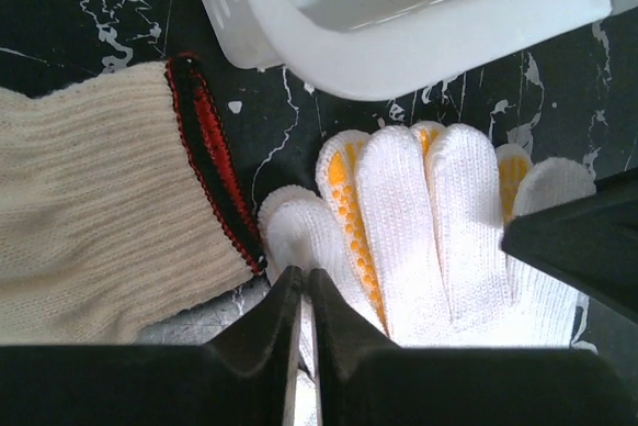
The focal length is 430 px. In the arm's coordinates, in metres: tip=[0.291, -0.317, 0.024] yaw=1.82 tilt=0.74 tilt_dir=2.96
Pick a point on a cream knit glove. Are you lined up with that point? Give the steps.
Cream knit glove: pixel (110, 222)
Spot straight below the gripper: (305, 277)
Offset right in the picture ≈ -0.060 m
Offset up in the picture ≈ 0.024 m
Picture right, in the arm's axes = (cos(yaw), sin(yaw)) = (cos(1.82), sin(1.82)) = (-0.247, 0.969)
Picture up, in the arm's axes = (-sin(yaw), cos(yaw)) = (-0.969, -0.247)
Move = offset right · picture right + offset up · picture up = -0.060 · (-0.247, 0.969) + 0.024 · (-0.969, -0.247) = (-0.008, -0.064) m
Goal = tip + move = (0.291, -0.317) + (-0.008, -0.064) = (0.283, -0.381) m
Distance to move = √((-0.008)² + (-0.064)²) = 0.064 m
Lined up (within 0.02 m)? 0.064 ≥ 0.02, so no
